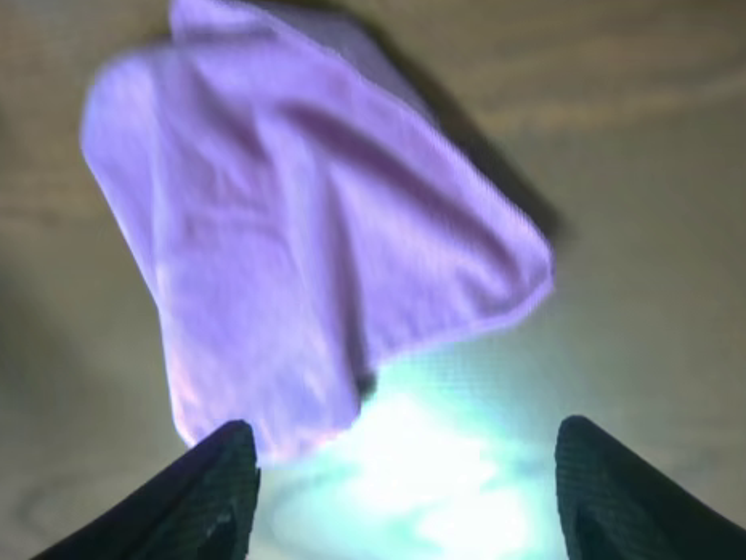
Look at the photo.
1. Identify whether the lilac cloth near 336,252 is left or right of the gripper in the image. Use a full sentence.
To reach the lilac cloth near 336,252, the hand has to go left.
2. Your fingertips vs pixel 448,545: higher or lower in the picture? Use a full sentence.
In the picture, the fingertips appear higher than pixel 448,545.
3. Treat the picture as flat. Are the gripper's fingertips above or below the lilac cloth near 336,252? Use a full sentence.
The gripper's fingertips appear below the lilac cloth near 336,252 in the picture.
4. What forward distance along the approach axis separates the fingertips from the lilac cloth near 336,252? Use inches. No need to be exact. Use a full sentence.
The forward offset of the lilac cloth near 336,252 from the gripper's fingertips along the gripper's pointing direction is 8 inches.
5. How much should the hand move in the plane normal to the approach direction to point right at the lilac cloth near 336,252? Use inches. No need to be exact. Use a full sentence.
To center the lilac cloth near 336,252 on the tool axis, the gripper moves 1 inch to the left and 2 inches down.
